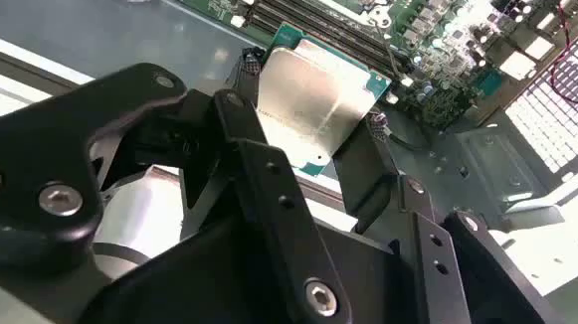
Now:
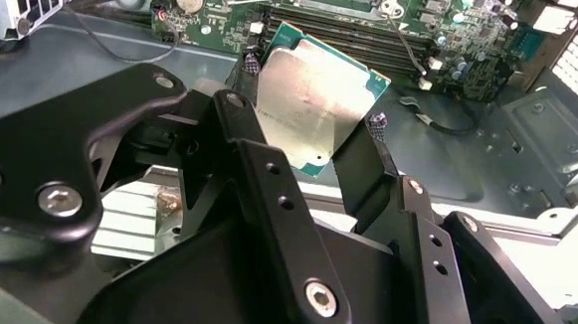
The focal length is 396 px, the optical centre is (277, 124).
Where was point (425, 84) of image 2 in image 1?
[392, 98]
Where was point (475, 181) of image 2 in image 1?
hidden
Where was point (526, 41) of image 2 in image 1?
[488, 80]
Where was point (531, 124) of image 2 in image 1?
[480, 154]
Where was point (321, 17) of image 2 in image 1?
[314, 7]
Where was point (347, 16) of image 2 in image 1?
[338, 13]
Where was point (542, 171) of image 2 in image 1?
[484, 197]
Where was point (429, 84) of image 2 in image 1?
[395, 99]
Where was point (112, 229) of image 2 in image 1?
hidden
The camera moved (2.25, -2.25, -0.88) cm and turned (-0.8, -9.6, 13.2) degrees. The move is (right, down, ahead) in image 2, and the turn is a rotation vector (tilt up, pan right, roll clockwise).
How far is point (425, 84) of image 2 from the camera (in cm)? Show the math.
Same point in image 1: (392, 98)
Lens distortion: small
Corrected for the turn = (392, 98) rotated by (0.8, 9.6, -13.2) degrees = (457, 55)
Shift in x = 457 - 425 = 32 px
Pixels from centre = 457 - 277 = 180 px
Depth = (focal length * move right - pixels from centre * move ahead) / shift = (396 * 2.25 - 180 * (-0.88)) / 32 = (891 - (-158.4)) / 32 = 1049.4 / 32 = 32.8 cm
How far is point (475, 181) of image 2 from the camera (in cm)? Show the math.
Same point in image 1: hidden, so can't triangulate
Depth: about 26.9 cm
